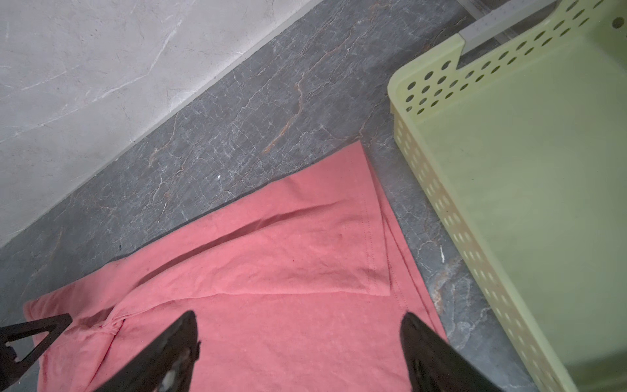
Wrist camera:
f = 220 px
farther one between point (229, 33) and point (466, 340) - Point (229, 33)
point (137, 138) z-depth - 43.7 cm
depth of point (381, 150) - 26.0 cm
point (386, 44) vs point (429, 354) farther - Point (386, 44)
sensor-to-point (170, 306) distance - 32.0 cm
